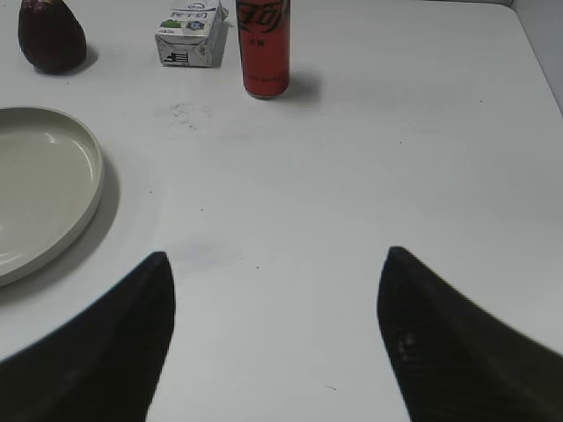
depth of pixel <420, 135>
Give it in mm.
473 millimetres.

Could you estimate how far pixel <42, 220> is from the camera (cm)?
40.1 centimetres.

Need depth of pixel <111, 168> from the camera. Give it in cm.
45.2 centimetres.

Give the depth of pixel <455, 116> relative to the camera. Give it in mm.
491 millimetres.

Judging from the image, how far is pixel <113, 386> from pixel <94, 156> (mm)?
397 millimetres.

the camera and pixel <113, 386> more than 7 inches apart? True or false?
False.

